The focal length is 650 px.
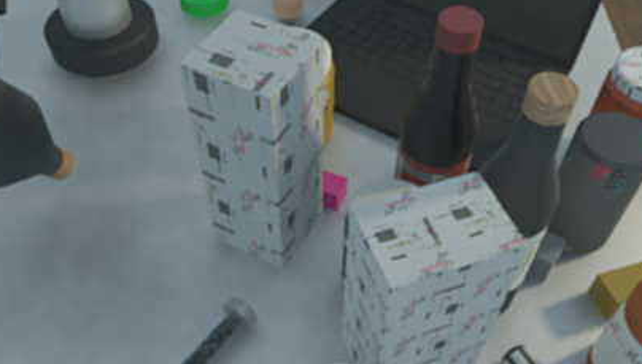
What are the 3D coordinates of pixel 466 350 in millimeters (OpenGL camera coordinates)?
(110, -128, -486)

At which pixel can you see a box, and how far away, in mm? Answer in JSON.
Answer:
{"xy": [259, 132], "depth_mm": 459}

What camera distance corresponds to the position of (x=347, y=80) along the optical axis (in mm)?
736

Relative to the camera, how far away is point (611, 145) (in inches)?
20.38

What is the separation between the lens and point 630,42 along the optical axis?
2057mm

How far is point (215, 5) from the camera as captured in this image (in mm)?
825

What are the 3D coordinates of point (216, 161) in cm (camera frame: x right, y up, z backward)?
(-8.2, 1.5, -51.2)

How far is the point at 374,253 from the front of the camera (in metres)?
0.386

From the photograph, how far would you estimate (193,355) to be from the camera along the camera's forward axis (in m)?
0.505

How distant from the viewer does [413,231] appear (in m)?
0.397

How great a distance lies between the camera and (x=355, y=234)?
414 mm
